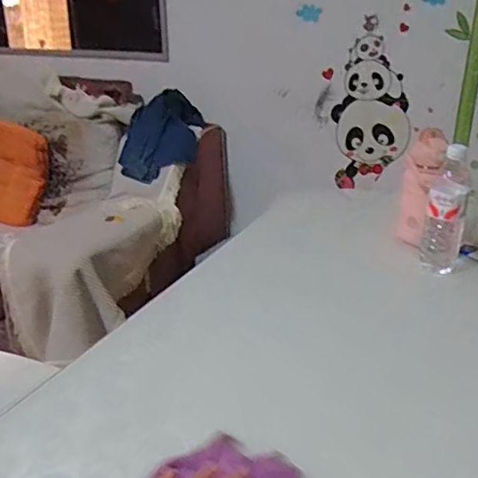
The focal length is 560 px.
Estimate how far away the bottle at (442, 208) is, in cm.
97.5
